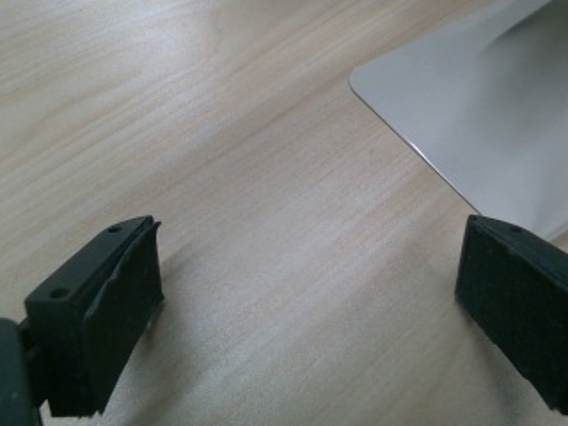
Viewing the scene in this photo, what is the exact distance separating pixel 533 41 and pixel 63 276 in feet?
0.61

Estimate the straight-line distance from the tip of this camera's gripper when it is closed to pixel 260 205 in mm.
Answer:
17

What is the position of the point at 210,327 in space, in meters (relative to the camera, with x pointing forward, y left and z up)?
(0.099, 0.019, -0.030)

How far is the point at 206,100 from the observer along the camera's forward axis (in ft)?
0.45

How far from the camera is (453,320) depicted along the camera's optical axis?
0.10 metres

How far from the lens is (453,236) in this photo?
114 mm

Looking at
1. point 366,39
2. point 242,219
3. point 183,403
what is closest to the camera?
point 183,403

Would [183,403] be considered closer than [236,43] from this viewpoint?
Yes

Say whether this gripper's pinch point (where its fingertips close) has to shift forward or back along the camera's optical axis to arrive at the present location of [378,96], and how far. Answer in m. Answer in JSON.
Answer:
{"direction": "forward", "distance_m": 0.026}

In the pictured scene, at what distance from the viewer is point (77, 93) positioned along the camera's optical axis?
0.448 feet

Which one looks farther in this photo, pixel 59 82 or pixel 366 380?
pixel 59 82

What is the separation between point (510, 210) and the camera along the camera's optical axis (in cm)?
11.9

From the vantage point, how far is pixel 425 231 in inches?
4.51

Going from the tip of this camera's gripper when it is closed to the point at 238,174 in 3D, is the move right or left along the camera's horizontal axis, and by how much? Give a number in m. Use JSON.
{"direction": "left", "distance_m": 0.020}

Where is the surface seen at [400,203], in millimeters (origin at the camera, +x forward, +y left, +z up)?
(119, -35, 3)

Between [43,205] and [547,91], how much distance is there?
17.8 centimetres

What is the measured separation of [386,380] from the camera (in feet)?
0.31

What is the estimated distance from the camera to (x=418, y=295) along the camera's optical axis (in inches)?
4.14

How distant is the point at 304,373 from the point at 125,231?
2.15 inches

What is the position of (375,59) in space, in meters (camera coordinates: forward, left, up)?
(0.150, -0.035, 0.059)

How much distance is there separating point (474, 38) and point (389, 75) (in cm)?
4.4

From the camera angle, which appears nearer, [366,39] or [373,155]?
[373,155]

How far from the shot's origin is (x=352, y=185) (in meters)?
0.12

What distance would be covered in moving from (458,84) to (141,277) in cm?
13.1

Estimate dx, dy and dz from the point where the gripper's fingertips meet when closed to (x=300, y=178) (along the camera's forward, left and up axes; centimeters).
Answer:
(0.8, 0.1, 1.8)

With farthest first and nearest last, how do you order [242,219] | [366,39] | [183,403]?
1. [366,39]
2. [242,219]
3. [183,403]
